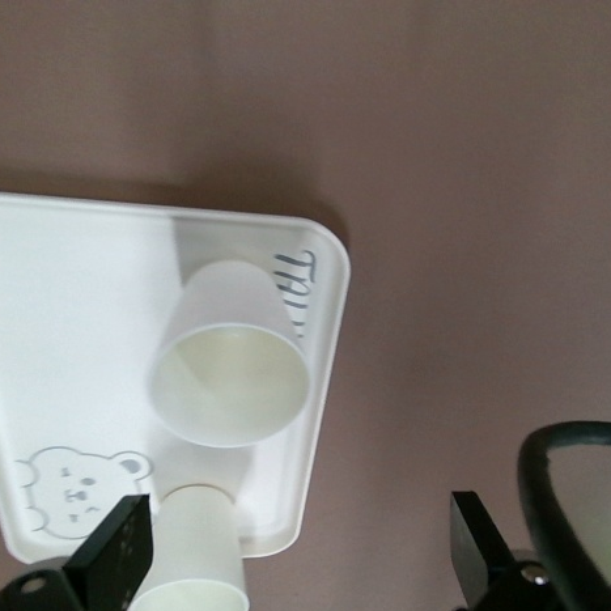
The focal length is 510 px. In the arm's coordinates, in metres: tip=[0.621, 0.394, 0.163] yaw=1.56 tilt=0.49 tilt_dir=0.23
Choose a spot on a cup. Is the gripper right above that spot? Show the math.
Cup: pixel (192, 585)
Where the gripper would land: (281, 316)
Offset right in the picture ~ -0.075 m
Offset up in the picture ~ -0.203 m
Picture right, in the arm's axes = (cos(yaw), sin(yaw)) = (cos(1.56), sin(1.56)) = (0.011, 1.000)
Picture up, in the arm's axes = (-sin(yaw), cos(yaw)) = (-1.000, 0.011)
Move = offset right * picture right + offset up * picture up = -0.075 * (0.011, 1.000) + (-0.203) * (-1.000, 0.011) = (0.202, -0.077) m
Goal = tip + move = (0.621, 0.394) + (0.202, -0.077) = (0.823, 0.317) m
Distance to move = sqrt(0.202**2 + (-0.077)**2) = 0.216 m
Lined up (within 0.02 m)? 0.216 >= 0.02, so no
